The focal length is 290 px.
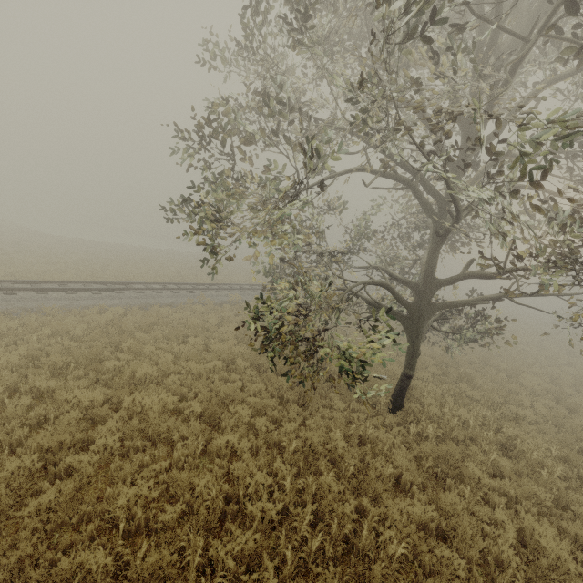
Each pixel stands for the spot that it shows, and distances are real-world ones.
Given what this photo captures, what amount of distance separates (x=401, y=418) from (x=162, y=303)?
13245 mm

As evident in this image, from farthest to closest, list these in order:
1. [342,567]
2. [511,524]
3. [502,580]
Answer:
[511,524], [502,580], [342,567]

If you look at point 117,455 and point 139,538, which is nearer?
point 139,538

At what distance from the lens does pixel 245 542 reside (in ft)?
15.7

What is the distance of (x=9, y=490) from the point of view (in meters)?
4.75

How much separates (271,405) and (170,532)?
13.1 feet

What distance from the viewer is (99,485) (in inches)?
211

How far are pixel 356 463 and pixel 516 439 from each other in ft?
19.3

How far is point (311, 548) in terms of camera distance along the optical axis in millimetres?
4711

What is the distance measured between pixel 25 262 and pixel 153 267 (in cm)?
891

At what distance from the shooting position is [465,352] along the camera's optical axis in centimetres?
1798

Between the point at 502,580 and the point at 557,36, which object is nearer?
the point at 502,580

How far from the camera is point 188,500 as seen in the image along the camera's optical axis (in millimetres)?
5320

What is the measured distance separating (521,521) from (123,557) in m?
7.37

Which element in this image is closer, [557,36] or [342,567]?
[342,567]

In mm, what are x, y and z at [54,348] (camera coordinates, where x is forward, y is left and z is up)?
(9617, 7829, -1878)

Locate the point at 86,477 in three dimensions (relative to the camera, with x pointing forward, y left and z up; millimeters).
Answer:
(5316, 3730, -3398)

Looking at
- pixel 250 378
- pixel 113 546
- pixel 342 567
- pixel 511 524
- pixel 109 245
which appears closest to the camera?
pixel 113 546

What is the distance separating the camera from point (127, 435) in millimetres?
6488

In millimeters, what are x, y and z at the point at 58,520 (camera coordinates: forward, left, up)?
(4582, 3658, -3601)

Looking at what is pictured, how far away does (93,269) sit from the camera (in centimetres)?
2116

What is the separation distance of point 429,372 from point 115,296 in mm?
16277

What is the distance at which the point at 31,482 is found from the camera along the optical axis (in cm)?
521
